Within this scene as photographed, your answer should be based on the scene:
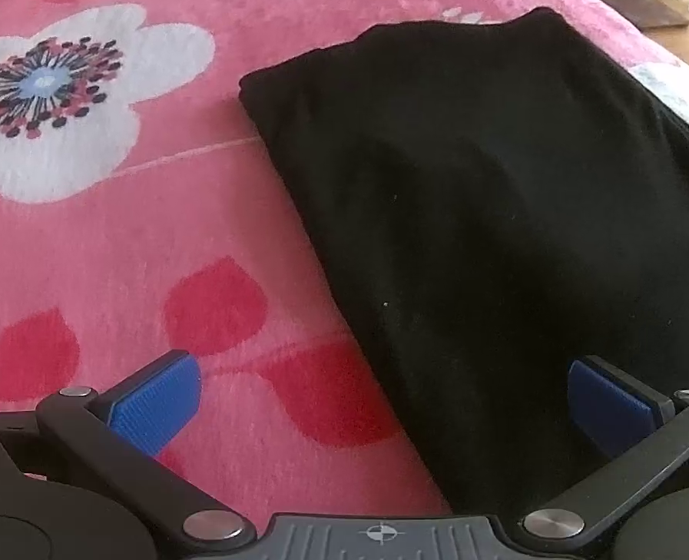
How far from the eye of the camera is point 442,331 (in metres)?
0.214

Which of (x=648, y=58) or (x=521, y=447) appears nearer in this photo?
(x=521, y=447)

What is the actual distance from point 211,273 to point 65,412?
16.2 centimetres

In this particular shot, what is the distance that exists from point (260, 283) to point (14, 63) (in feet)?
1.013

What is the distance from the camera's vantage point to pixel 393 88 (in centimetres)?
30.2

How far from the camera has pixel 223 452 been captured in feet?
0.641

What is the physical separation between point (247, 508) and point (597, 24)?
0.415m

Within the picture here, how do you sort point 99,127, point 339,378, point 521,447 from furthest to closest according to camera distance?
point 99,127, point 339,378, point 521,447

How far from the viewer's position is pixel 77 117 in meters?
0.324

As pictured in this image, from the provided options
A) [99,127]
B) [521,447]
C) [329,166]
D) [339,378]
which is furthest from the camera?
[99,127]

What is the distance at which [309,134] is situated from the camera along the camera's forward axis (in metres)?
0.286

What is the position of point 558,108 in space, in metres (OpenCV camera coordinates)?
(0.121, -0.095, 0.294)

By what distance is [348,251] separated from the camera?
0.239 meters

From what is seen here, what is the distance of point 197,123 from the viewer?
1.029 feet

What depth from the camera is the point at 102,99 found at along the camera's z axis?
0.333m

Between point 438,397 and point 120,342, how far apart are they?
0.131 meters

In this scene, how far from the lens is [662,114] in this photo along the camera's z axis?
0.944 ft

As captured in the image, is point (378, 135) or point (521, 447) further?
point (378, 135)

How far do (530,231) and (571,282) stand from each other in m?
0.031

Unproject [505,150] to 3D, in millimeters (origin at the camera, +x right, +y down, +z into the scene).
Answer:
(80, -64, 270)

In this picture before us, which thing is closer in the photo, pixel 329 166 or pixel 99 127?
pixel 329 166

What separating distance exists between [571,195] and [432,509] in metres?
0.157

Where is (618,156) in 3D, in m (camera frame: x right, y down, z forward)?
(0.144, -0.063, 0.268)
